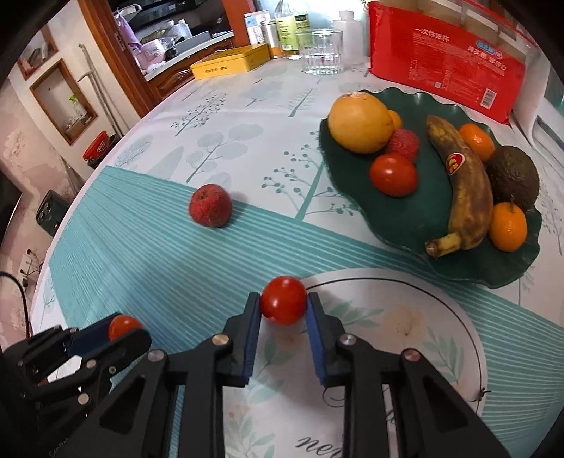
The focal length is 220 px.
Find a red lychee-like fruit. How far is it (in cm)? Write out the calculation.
Pixel: (210, 205)
Edge pixels: (205, 226), (217, 184)
Size in the image = sqrt((217 - 205)**2 + (226 - 184)**2) = 44 px
True size ~ 3.2 cm
Distance from the camera = focal length * true size / size in the image = 220 * 3.2 / 44 = 16.0 cm
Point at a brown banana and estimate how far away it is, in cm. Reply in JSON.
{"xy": [465, 190], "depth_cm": 10.7}
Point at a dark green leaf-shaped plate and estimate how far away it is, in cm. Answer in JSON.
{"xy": [352, 197], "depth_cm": 12.7}
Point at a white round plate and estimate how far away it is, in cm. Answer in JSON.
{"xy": [405, 327], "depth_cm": 11.0}
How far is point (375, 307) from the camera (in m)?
0.120
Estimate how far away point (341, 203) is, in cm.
15.7
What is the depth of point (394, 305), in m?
0.118
